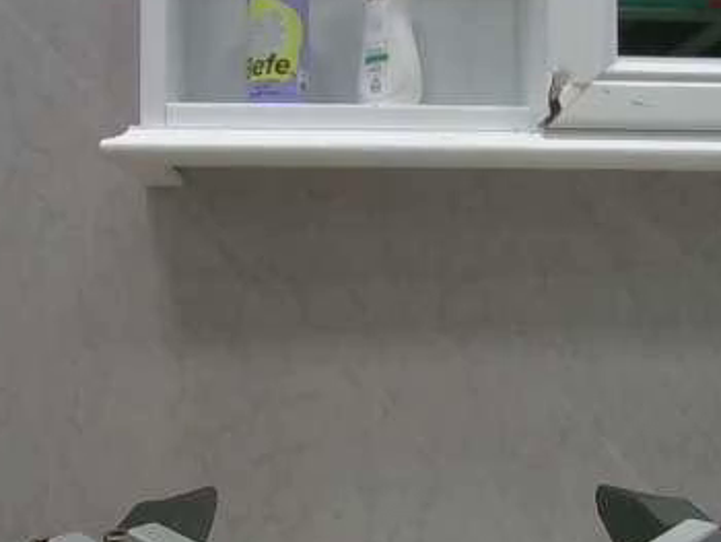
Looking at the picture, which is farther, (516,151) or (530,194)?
(530,194)

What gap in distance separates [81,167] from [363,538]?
37.6 centimetres

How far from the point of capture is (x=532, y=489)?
0.651 m

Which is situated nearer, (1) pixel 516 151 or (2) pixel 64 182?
(1) pixel 516 151

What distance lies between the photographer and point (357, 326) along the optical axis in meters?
0.652

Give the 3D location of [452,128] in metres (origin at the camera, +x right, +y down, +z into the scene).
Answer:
(0.062, -0.096, 0.557)

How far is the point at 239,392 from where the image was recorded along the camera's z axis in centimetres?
64.7

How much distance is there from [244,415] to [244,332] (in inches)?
2.62

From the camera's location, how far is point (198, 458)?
64.3 centimetres

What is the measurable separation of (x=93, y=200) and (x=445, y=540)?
0.396 meters

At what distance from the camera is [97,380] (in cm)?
64.4

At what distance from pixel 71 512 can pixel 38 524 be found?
29 mm

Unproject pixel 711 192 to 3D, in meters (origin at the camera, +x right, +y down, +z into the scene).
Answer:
(0.291, -0.064, 0.668)

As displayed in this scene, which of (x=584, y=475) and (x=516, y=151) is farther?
(x=584, y=475)

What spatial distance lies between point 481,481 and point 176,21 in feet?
1.401

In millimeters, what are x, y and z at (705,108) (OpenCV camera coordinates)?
(234, -110, 550)

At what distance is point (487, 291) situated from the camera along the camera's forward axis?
65.7 cm

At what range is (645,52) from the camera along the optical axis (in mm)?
597

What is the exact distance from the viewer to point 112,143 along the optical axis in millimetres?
477

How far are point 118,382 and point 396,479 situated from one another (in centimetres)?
23.7

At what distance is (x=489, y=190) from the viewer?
2.169 feet
